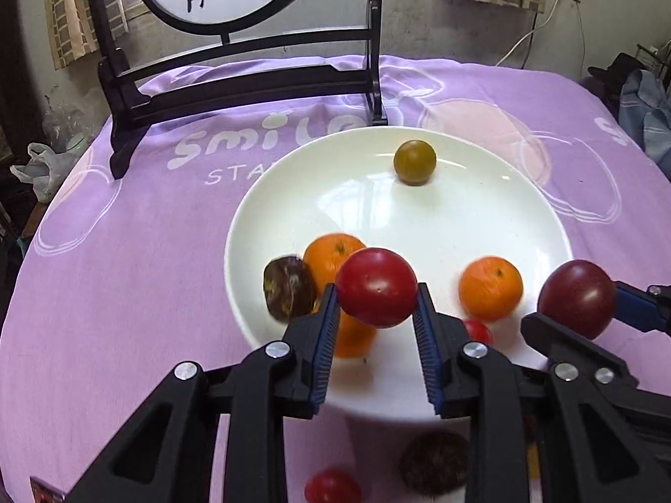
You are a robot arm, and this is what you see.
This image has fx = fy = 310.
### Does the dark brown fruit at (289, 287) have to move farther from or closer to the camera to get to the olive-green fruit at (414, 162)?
farther

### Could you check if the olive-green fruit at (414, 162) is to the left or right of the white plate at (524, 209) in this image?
left

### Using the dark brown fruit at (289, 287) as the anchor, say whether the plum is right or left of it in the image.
right

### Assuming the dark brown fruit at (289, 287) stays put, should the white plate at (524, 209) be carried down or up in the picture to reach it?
down

